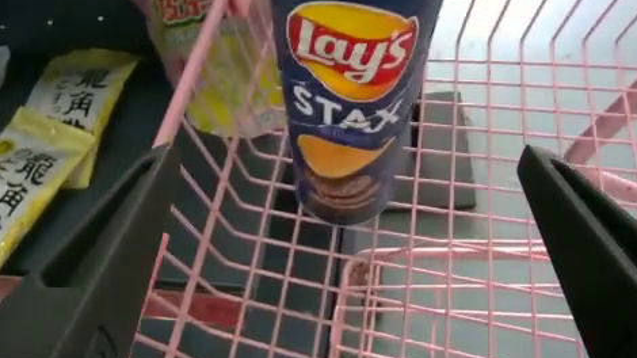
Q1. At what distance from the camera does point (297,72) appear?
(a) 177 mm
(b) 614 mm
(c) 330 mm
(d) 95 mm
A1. a

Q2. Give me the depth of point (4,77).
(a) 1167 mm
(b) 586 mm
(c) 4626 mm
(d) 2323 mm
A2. b

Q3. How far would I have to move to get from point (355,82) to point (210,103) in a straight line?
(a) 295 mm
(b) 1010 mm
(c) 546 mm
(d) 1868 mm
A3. a

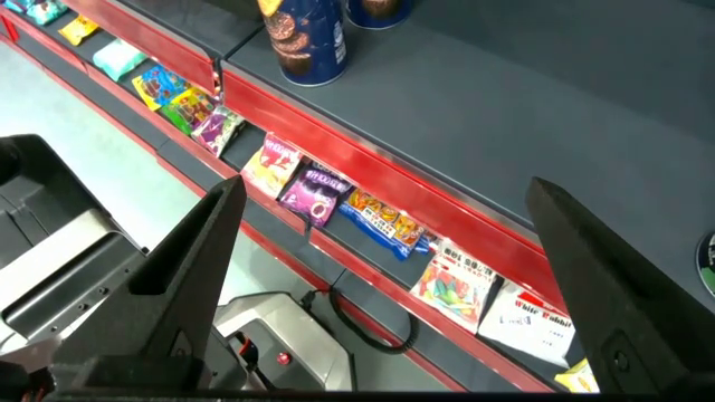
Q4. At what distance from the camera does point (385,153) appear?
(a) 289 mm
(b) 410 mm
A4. a

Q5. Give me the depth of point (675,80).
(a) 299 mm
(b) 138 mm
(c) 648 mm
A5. a

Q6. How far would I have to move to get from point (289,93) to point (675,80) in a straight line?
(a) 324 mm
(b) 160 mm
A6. a

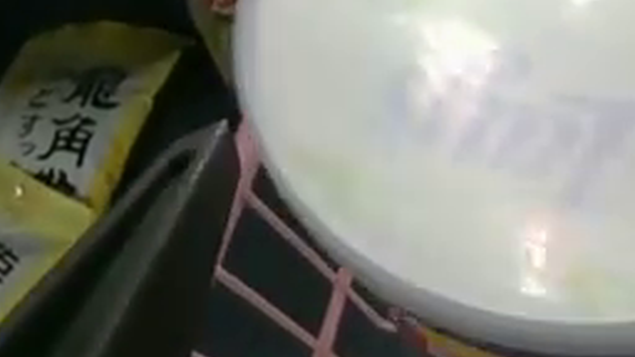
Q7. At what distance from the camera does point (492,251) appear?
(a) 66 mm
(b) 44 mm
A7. a

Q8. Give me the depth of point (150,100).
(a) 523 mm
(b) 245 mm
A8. a

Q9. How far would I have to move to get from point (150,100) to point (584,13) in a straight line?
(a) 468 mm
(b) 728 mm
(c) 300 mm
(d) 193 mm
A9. a

